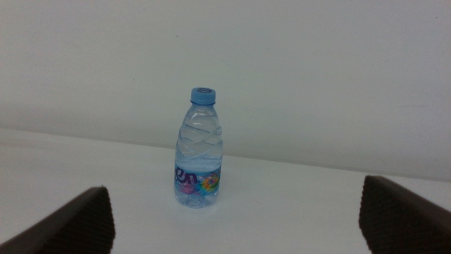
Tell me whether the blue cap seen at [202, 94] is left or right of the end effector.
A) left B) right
A
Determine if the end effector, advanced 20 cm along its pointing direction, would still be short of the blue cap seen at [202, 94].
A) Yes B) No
A
